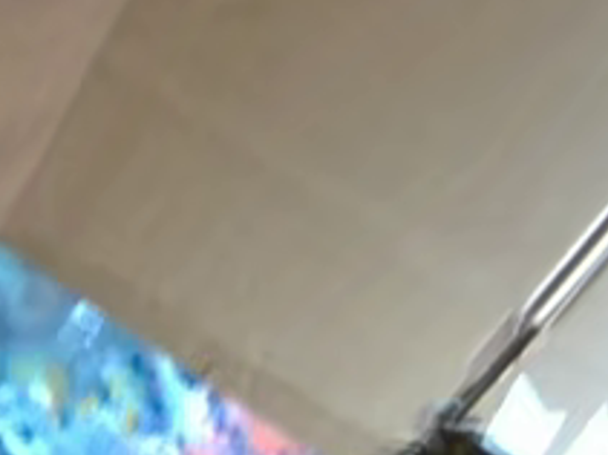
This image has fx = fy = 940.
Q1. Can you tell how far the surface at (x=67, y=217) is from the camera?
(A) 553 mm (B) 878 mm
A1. (B)

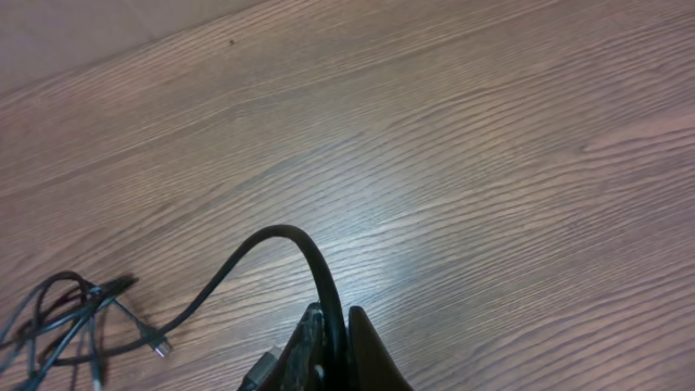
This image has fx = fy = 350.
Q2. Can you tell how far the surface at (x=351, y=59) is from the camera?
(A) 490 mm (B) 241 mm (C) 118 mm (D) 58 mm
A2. (A)

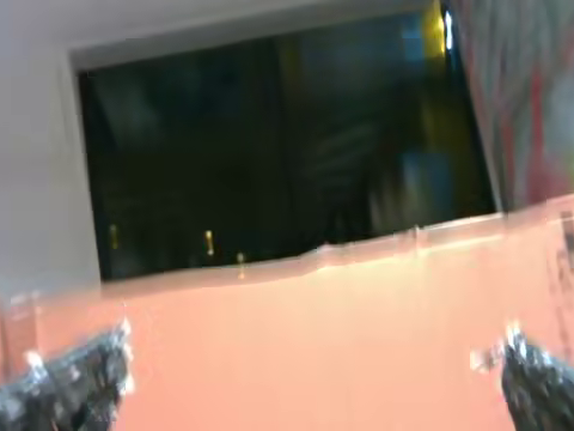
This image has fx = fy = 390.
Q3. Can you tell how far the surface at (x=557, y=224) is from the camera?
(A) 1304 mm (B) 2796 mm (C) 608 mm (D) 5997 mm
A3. (C)

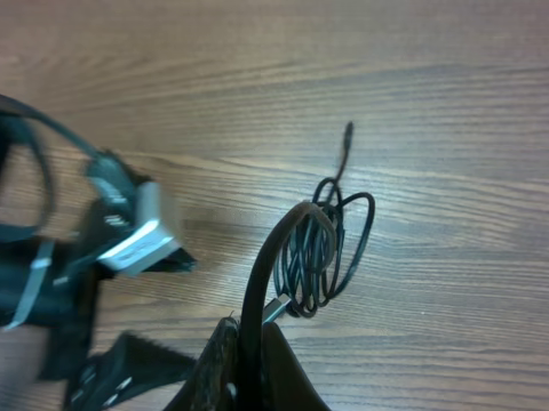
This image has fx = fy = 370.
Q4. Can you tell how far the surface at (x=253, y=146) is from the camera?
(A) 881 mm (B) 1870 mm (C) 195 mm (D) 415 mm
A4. (D)

